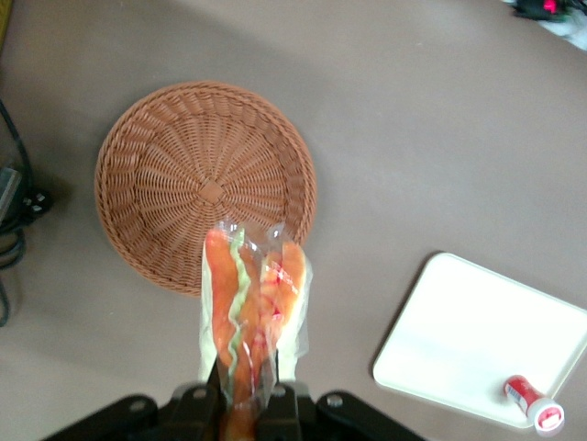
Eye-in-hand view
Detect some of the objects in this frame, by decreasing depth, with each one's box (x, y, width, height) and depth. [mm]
- white rectangular tray: [373, 254, 214, 174]; 630 mm
- red and white bottle: [504, 375, 60, 61]; 611 mm
- round wicker basket: [95, 82, 221, 214]; 489 mm

